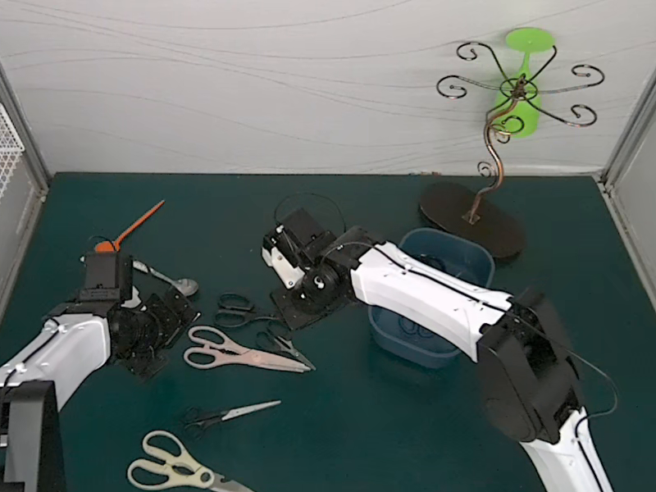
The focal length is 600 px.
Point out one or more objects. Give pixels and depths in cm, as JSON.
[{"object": "pink kitchen scissors", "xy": [209, 348], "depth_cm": 98.4}, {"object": "large black handled scissors", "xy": [241, 312], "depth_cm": 102.9}, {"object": "orange wooden spoon", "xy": [142, 220], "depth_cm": 116.2}, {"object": "dark oval stand base", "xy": [495, 229], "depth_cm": 112.8}, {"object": "copper hook stand rod", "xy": [518, 93], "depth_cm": 91.6}, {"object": "small black scissors front", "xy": [197, 421], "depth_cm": 90.5}]
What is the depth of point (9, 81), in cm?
108.0
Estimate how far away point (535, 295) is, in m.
0.592
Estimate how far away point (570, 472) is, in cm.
60.4
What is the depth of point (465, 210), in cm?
114.6
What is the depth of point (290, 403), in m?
0.932
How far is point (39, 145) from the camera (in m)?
1.199
